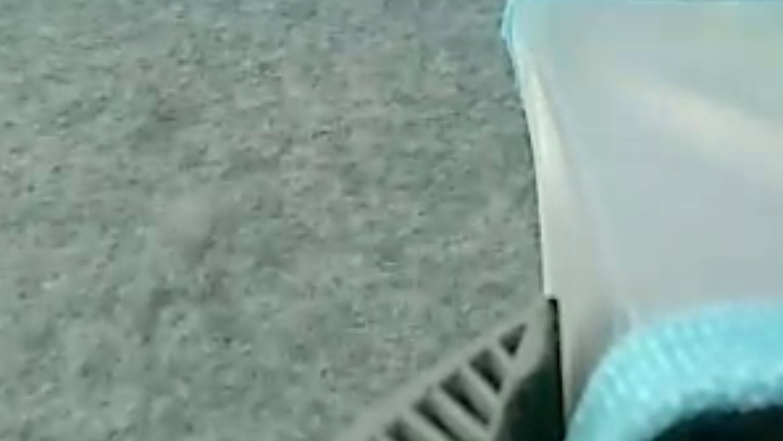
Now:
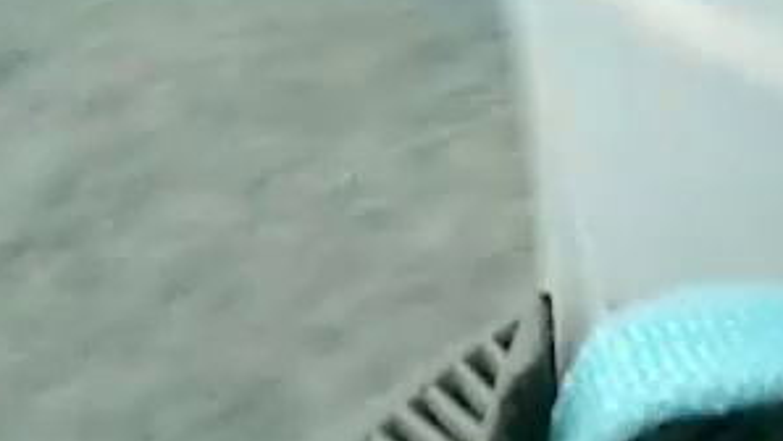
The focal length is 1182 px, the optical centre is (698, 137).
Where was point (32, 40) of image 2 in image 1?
[180, 96]
